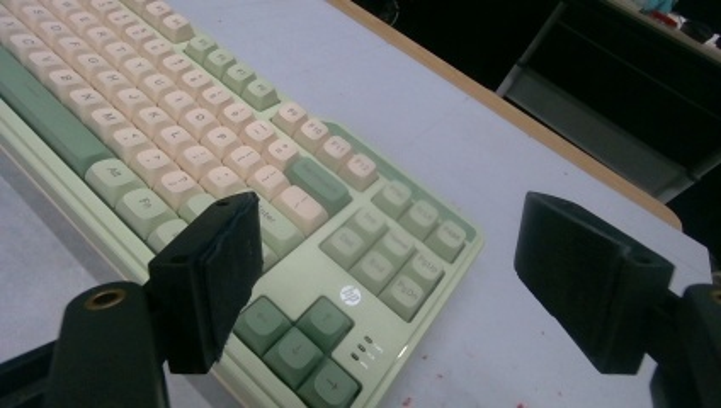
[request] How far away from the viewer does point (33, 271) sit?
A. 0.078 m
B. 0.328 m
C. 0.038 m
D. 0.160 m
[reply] D
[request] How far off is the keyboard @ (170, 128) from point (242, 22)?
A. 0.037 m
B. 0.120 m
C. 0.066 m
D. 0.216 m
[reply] D
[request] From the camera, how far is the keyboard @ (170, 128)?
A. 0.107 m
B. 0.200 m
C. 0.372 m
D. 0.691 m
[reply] B
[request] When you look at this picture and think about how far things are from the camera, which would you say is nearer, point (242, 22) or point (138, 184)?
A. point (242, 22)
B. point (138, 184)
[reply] B
